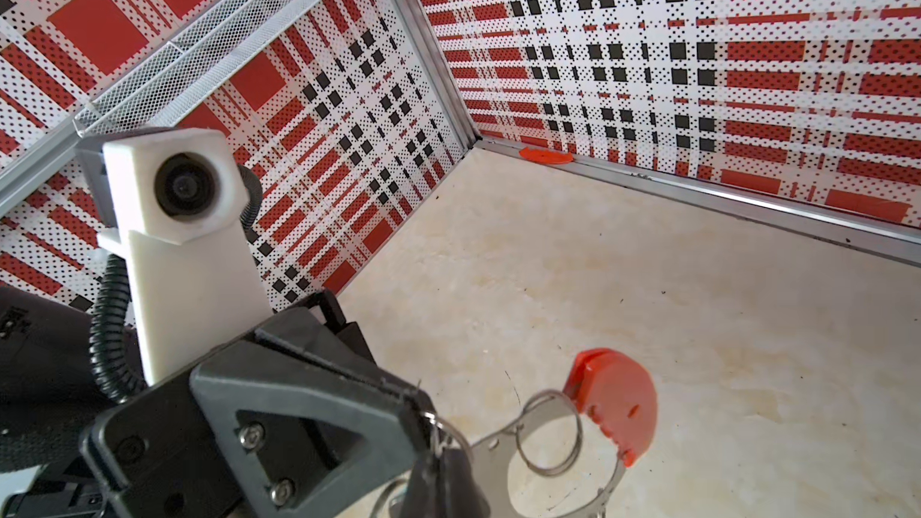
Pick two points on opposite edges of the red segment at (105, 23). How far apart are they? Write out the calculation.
Real size ≈ 6.6 cm
Edges: (78, 47), (120, 10)
Size in the image = sqrt((120 - 78)^2 + (47 - 10)^2) = 56 px
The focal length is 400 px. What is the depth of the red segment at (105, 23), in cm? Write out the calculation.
Depth = focal length * real size / size in the image = 400 * 6.6 / 56 = 47.1 cm
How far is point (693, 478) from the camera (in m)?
0.377
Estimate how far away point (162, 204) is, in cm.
13.1
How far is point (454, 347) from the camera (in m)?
0.579
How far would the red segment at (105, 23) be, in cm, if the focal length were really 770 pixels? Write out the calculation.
Depth = focal length * real size / size in the image = 770 * 6.6 / 56 = 90.8 cm
